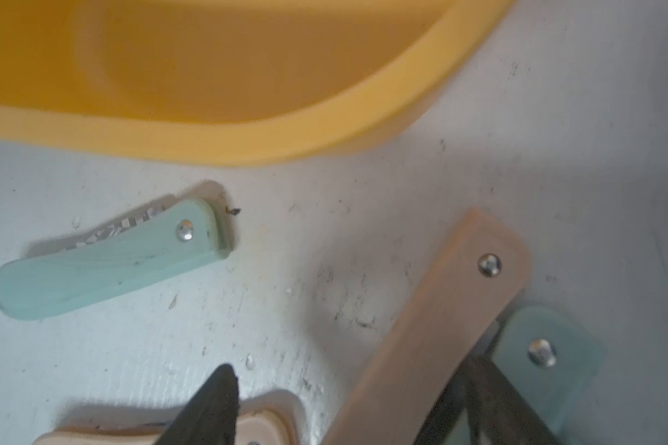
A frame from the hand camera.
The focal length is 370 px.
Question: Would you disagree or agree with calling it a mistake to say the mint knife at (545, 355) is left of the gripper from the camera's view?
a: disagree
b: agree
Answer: b

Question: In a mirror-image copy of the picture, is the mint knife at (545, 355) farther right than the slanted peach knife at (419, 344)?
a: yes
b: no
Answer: b

